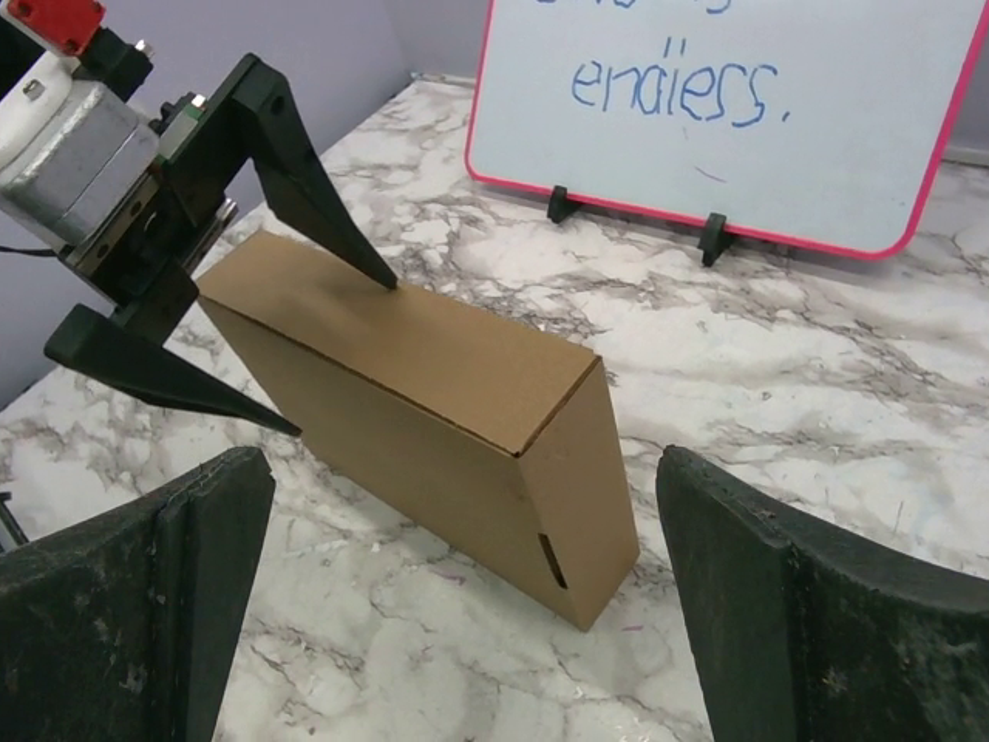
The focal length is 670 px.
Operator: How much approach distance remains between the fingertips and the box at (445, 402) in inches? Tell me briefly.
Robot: 3.6 in or so.
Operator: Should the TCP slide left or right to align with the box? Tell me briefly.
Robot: Left.
